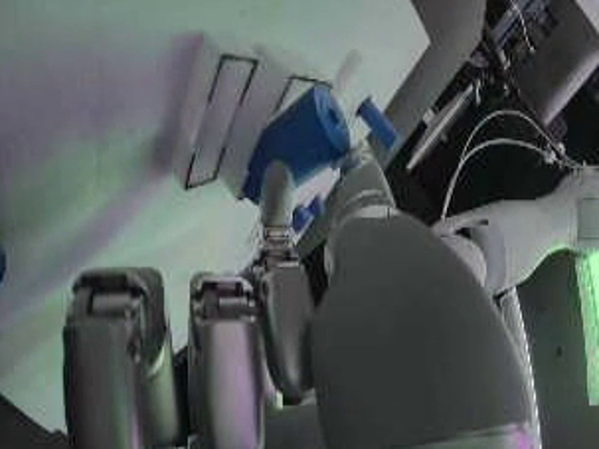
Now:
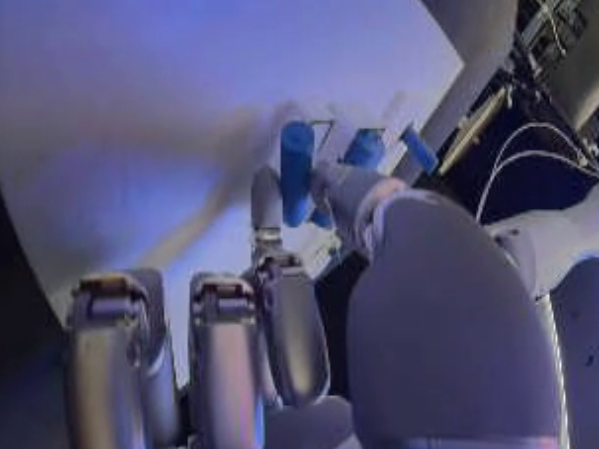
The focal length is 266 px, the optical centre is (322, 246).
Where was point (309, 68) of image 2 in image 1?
out of view
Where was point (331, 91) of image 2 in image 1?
[263, 32]
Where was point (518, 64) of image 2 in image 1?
[487, 58]
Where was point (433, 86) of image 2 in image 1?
[396, 58]
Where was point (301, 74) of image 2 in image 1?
[219, 0]
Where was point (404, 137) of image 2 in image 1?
[362, 112]
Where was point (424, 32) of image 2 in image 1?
out of view
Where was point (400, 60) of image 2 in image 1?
[354, 12]
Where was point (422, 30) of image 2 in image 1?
out of view
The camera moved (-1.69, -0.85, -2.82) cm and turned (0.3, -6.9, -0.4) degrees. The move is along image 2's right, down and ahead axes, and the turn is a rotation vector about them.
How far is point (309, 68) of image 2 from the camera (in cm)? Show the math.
In image 1: out of view, so can't triangulate
Depth ≈ 10.6 cm
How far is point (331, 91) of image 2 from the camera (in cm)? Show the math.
In image 1: (263, 32)
Lens distortion: too large to triangulate
Depth ≈ 12.9 cm
